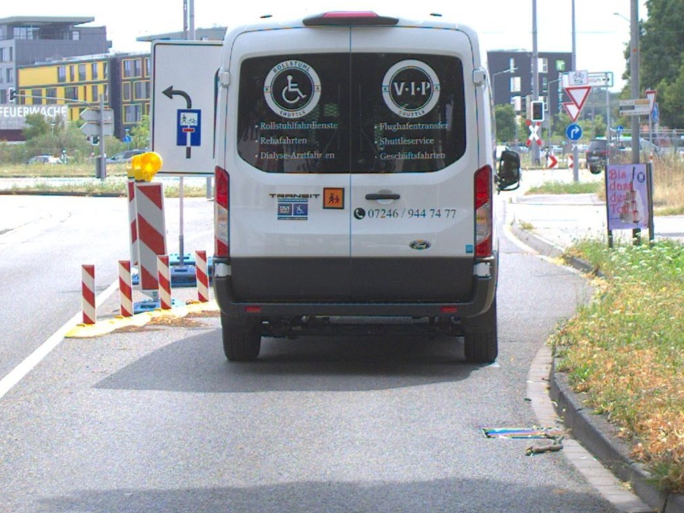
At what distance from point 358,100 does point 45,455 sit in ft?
15.0

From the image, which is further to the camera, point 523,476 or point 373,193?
point 373,193

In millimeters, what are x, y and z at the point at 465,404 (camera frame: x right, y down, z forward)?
(761, 912, 14230)

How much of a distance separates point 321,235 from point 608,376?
236 cm

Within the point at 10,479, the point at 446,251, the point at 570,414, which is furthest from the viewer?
the point at 446,251

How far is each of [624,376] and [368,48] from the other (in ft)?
9.56

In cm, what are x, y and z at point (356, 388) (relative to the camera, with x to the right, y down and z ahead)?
(10, 86, 1514)

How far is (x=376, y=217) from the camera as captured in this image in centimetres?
1522

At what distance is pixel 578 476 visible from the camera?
11060 millimetres

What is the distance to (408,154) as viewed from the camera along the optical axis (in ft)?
50.4

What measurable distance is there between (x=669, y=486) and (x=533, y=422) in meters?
3.45

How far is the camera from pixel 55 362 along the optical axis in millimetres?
16689

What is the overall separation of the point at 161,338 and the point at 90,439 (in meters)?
6.50

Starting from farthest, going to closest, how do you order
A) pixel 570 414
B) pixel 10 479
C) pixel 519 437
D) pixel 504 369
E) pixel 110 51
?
pixel 110 51
pixel 504 369
pixel 570 414
pixel 519 437
pixel 10 479

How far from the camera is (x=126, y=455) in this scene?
11585mm

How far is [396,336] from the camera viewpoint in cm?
1637

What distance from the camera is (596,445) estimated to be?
12.4 m

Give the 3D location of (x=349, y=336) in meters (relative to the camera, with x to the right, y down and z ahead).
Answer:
(0.05, 0.57, 16.40)

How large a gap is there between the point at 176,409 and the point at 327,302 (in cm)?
170

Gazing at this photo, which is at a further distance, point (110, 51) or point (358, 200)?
point (110, 51)

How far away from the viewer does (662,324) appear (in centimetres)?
1824

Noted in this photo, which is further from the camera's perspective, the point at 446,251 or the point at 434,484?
the point at 446,251

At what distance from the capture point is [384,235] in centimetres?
1527
